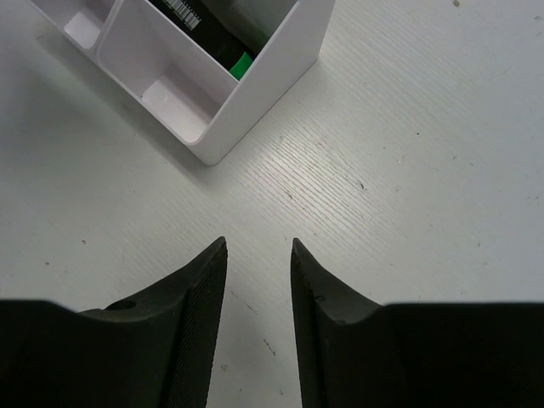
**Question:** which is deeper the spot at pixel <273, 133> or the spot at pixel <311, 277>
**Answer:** The spot at pixel <273, 133> is farther.

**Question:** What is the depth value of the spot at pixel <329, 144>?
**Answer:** Somewhere near 287 millimetres.

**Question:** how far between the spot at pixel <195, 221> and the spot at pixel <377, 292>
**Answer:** Around 163 millimetres.

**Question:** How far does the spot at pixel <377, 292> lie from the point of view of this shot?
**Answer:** The spot at pixel <377, 292> sits about 275 millimetres away.

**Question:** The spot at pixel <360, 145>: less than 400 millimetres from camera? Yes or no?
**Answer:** Yes.

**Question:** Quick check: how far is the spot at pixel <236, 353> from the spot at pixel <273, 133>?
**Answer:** About 186 millimetres.

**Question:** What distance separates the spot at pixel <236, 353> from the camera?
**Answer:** Somewhere near 271 millimetres.

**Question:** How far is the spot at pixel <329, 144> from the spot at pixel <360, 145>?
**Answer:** Approximately 27 millimetres.

